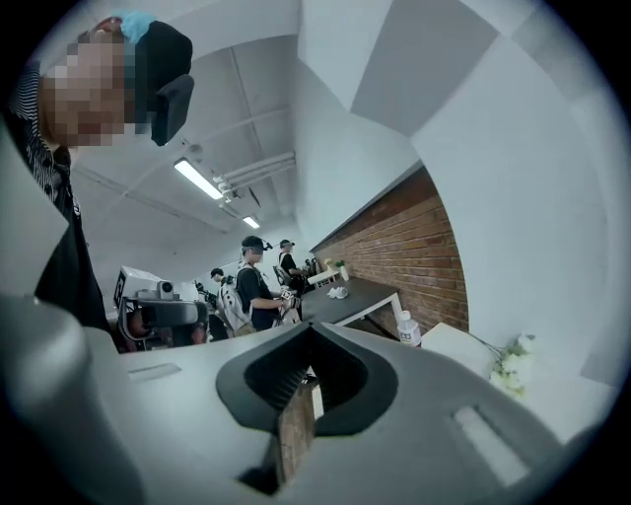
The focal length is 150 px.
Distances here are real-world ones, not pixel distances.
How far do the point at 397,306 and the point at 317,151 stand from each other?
128.8cm

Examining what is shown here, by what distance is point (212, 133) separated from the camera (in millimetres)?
1156

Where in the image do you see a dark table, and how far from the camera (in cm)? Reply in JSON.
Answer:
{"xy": [354, 295], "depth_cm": 124.7}

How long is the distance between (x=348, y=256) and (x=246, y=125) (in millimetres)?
2039

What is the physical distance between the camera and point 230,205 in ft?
8.057

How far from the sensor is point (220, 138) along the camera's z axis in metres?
1.412

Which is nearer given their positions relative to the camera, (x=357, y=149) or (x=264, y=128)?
(x=357, y=149)

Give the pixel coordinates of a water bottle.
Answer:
(406, 326)

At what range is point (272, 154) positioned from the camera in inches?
74.32

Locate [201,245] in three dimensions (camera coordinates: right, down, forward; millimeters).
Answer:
(-3684, -248, 4068)

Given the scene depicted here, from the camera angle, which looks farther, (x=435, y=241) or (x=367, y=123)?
(x=435, y=241)

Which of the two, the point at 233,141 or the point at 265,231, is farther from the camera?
the point at 265,231

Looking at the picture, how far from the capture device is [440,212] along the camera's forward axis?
1.571 feet

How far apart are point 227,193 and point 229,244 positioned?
284.3 cm

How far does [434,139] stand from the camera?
0.249 meters

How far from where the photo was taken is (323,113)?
684 mm

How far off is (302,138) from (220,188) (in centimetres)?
135.0

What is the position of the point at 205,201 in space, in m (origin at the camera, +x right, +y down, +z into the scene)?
(-2.334, -1.068, 2.611)

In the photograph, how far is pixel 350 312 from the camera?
1008 mm
